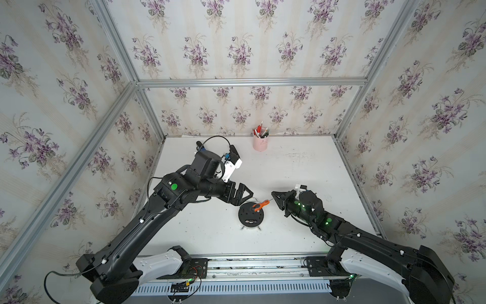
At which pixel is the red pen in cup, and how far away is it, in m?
(259, 127), 1.096 m
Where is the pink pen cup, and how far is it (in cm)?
(260, 140), 108.5 cm
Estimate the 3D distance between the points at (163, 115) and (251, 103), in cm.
55.0
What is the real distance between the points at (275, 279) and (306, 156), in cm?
67.6
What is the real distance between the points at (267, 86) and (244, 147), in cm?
38.7
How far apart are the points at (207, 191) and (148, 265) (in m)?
0.256
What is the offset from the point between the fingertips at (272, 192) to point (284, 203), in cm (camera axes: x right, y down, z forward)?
3.1, 2.1, -9.5
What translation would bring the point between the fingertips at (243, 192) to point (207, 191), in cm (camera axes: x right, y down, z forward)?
-9.8, -2.9, -12.4
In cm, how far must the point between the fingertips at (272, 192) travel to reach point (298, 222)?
17.2
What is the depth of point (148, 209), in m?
0.411
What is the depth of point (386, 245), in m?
0.482
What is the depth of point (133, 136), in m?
0.973
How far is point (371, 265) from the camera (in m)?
0.553
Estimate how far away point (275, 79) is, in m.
0.979
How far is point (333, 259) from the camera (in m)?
0.651
